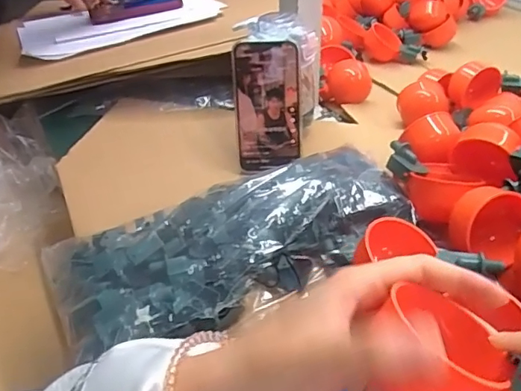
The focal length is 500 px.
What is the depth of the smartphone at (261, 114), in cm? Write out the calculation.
Opposite edges: (265, 41), (267, 169)
Physical size across the view: about 14.0 cm
Size in pixels = sqrt((267 - 265)^2 + (169 - 41)^2) = 128 px
Distance from the camera = focal length * physical size / size in pixels = 500 * 14.0 / 128 = 54.7 cm
